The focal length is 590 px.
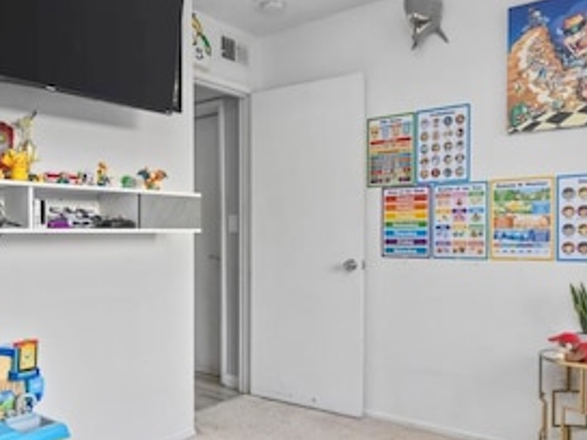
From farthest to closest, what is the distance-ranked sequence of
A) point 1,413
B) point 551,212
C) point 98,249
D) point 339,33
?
point 339,33 > point 551,212 > point 98,249 > point 1,413

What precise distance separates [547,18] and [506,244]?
107cm

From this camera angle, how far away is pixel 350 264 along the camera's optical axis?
3.50m

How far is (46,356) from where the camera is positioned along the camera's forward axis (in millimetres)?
2278

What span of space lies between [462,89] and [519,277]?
981 millimetres

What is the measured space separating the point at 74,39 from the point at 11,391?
51.7 inches

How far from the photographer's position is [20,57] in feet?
6.20

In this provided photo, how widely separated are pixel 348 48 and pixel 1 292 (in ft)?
8.00

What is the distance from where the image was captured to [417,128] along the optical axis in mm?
3380

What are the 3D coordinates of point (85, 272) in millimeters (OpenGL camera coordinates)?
(-909, -231, -2455)

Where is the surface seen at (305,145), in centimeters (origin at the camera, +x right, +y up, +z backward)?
(4, 45, -366)

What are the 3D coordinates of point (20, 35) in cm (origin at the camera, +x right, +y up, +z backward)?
(-92, 63, -188)

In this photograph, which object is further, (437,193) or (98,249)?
(437,193)

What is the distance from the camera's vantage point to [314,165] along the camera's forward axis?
3634mm

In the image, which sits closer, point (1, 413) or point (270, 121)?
point (1, 413)

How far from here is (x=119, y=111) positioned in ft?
8.61

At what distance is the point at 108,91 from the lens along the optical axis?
7.37ft

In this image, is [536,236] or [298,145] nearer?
[536,236]

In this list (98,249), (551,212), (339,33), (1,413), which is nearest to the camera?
(1,413)

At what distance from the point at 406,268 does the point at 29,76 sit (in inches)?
88.6

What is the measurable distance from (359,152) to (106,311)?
1.71 metres

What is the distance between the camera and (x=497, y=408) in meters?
3.16

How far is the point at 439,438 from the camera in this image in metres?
3.22
